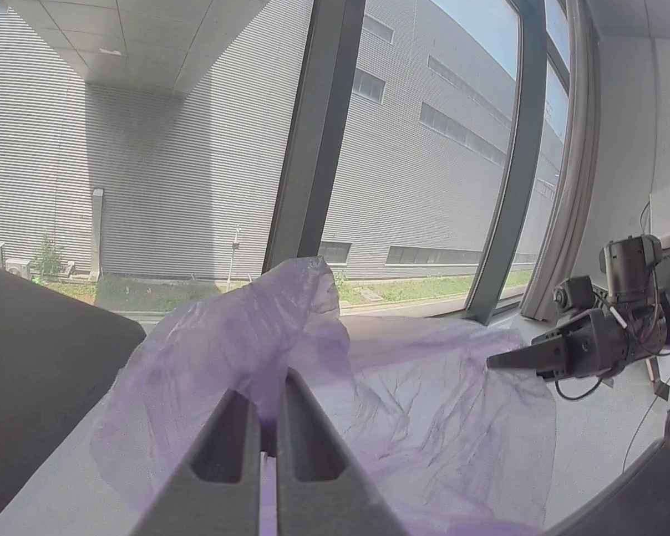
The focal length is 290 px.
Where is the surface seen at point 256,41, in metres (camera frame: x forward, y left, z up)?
(0.602, 0.182, 0.605)

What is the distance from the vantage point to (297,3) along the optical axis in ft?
2.014

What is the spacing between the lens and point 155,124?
548mm

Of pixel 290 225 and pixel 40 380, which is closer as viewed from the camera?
pixel 40 380

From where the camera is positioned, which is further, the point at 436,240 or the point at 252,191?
the point at 436,240

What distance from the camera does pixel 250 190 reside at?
0.764m

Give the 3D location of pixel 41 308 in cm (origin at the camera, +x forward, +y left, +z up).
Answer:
(26.1, 38.4, -7.5)

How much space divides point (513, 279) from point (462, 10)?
6.274ft

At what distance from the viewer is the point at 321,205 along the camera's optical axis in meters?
0.743

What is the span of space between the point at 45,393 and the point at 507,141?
6.659 ft

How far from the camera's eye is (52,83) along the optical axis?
1.211 feet

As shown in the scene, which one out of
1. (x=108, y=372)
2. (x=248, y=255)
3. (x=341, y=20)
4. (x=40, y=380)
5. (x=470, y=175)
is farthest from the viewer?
(x=470, y=175)

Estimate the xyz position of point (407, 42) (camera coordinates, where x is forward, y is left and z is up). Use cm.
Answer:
(87.0, -31.3, 79.8)

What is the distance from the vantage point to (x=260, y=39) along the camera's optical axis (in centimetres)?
60.6

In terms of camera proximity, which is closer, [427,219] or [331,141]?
[331,141]

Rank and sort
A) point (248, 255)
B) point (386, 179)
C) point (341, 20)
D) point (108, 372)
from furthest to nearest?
point (386, 179), point (248, 255), point (341, 20), point (108, 372)

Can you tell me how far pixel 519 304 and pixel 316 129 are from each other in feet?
8.048

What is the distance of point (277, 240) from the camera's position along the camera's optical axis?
0.828 meters

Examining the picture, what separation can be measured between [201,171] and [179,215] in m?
0.134

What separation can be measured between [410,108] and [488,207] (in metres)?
0.872

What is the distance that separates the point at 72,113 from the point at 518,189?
6.841 feet

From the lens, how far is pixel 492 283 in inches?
69.46

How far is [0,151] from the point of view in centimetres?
33.4
